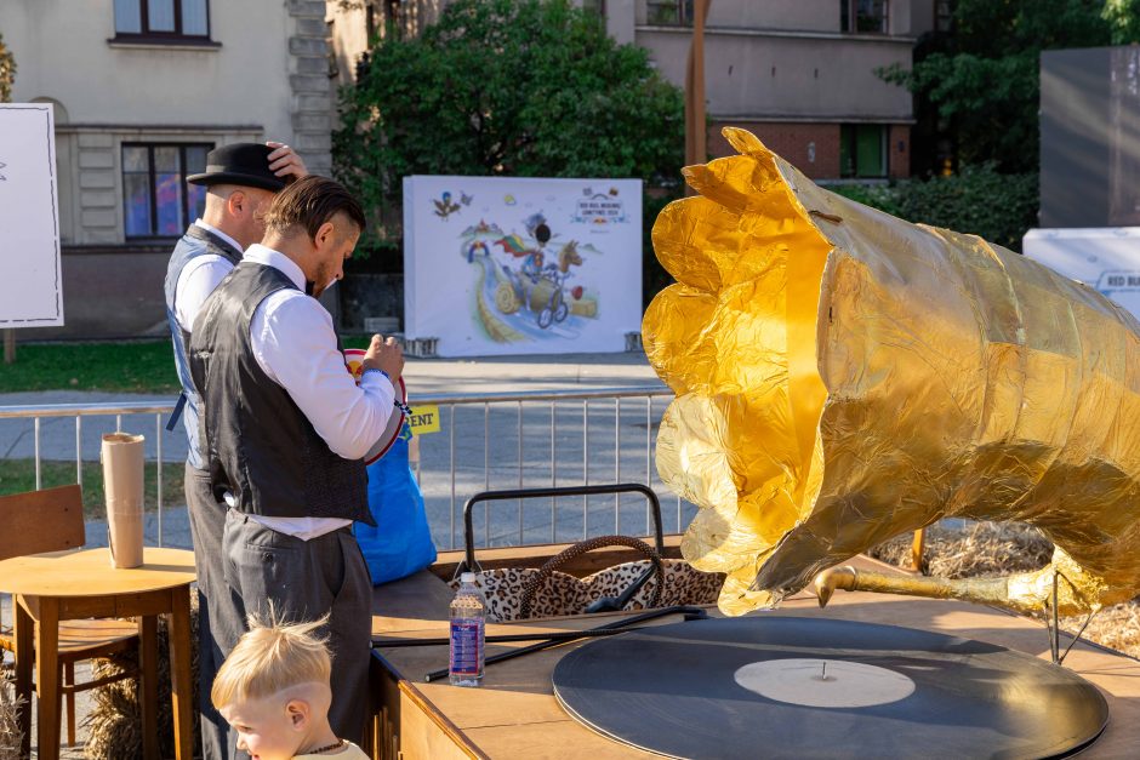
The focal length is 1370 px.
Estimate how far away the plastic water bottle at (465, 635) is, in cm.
337.9
